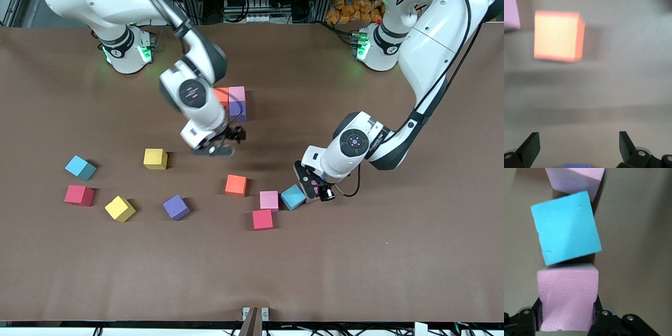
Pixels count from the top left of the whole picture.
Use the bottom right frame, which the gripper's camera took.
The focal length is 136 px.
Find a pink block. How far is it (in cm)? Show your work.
Position in the image: (568, 297)
Edges: (540, 300), (596, 296)
Apparent size = sqrt((596 - 540)**2 + (300 - 296)**2) = 56 px
Actual size ~ 5.6 cm
Depth = focal length * actual size / apparent size = 136 * 5.6 / 56 = 13.6 cm
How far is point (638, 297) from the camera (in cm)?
19.3
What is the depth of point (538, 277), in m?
0.130
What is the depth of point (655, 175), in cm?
18.7
